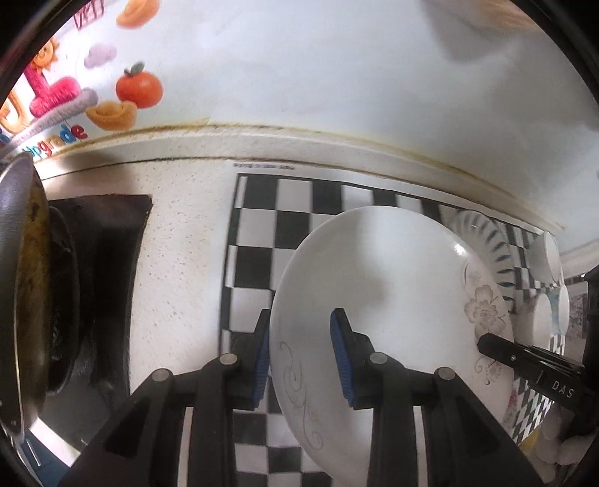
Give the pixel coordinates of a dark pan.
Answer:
(26, 292)

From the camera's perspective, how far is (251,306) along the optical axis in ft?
0.804

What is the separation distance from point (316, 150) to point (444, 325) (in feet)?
0.828

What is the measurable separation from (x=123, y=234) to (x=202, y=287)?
141 mm

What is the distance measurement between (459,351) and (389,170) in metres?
0.263

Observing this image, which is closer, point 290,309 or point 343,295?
point 290,309

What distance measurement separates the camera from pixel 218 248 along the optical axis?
0.258 meters

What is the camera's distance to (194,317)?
9.13 inches

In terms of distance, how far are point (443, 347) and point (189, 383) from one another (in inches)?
6.87

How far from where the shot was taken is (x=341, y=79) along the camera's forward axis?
183 millimetres

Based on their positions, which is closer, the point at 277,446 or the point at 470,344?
the point at 470,344

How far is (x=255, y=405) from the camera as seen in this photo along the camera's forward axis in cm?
6.5

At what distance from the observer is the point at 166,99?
0.631 ft

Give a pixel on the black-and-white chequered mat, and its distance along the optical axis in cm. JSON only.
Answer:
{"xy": [258, 240], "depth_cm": 26.7}

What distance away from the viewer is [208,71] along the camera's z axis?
167 millimetres

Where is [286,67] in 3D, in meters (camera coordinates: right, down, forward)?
(-0.015, -0.183, 0.171)

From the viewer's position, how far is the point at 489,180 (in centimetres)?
29.5

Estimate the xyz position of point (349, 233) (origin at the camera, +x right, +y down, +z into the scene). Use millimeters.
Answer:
(30, -12, 142)
